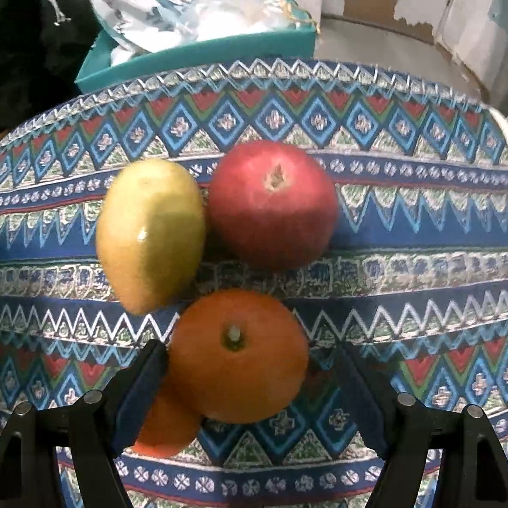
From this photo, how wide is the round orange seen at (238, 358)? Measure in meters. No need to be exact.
Around 0.06 m across.
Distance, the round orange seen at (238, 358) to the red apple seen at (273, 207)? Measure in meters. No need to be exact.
Roughly 0.06 m in a straight line.
